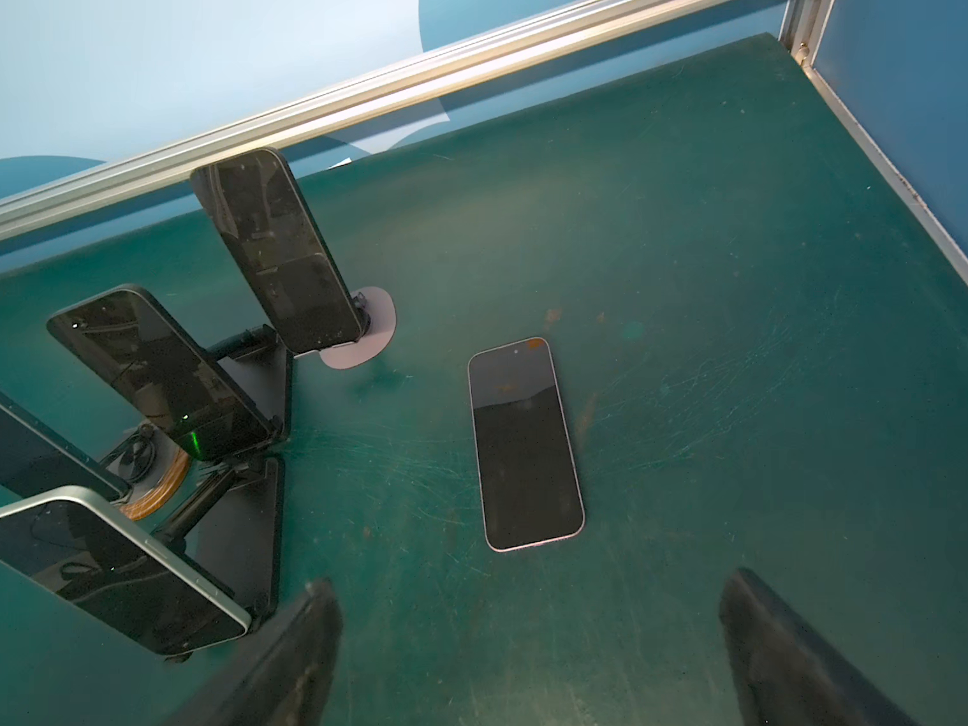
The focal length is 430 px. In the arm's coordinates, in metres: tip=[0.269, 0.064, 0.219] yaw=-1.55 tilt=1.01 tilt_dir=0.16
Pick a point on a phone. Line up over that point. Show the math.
Phone: pixel (525, 455)
Going straight down, the gripper lands at: (593, 612)
Gap right in the picture ≈ -0.041 m
Gap up in the picture ≈ 0.096 m
Picture right, in the arm's axes = (cos(yaw), sin(yaw)) = (cos(-1.55), sin(-1.55)) = (0.021, -1.000)
Picture up, in the arm's axes = (-sin(yaw), cos(yaw)) = (1.000, 0.021)
Move = gap right · picture right + gap up · picture up = -0.041 · (0.021, -1.000) + 0.096 · (1.000, 0.021) = (0.095, 0.043) m
New position = tip + move = (0.269, 0.064) + (0.095, 0.043) = (0.364, 0.107) m
Distance to move = √(0.095² + 0.043²) = 0.104 m
Lined up to begin with (within 0.02 m)? 0.104 ≥ 0.02, so no
